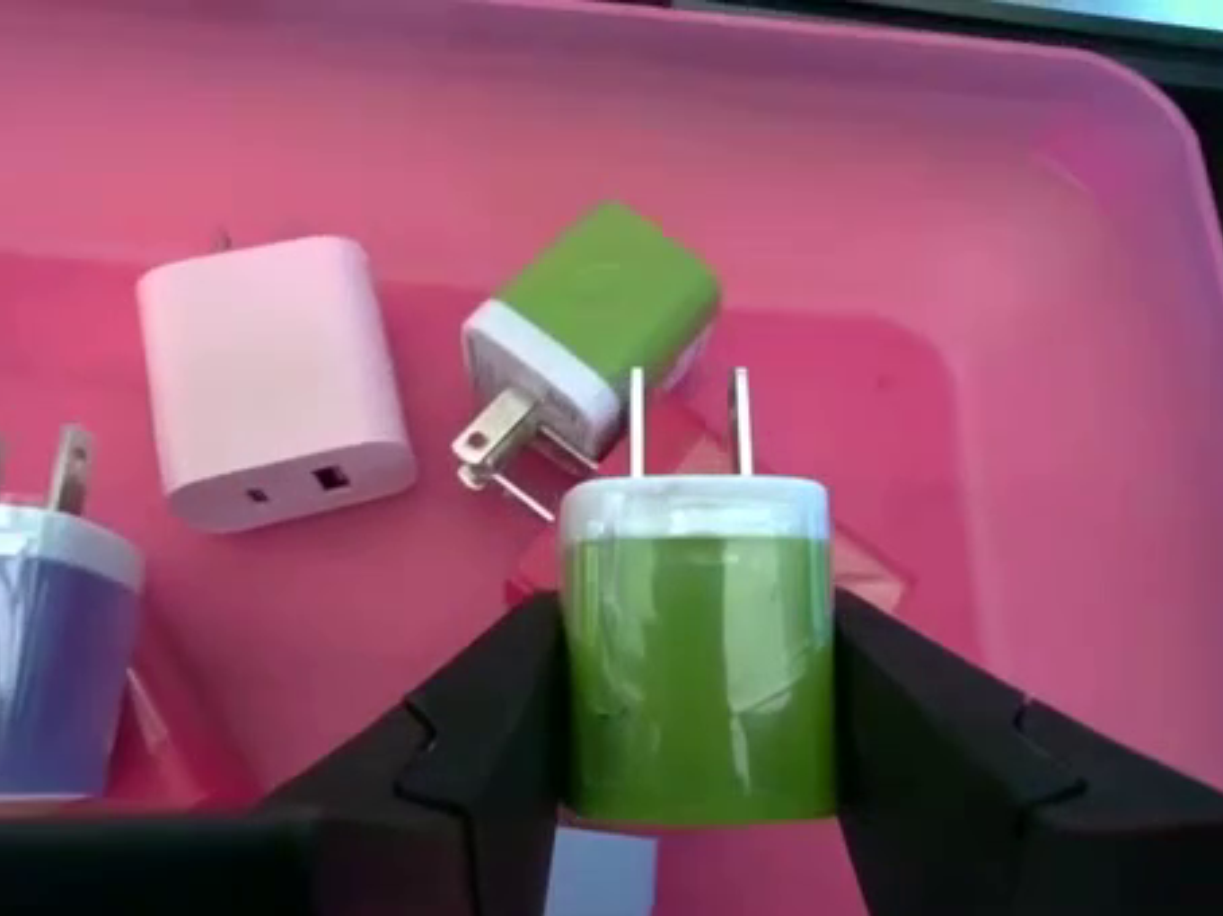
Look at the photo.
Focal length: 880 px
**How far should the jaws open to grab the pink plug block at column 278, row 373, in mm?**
Roughly 41 millimeters.

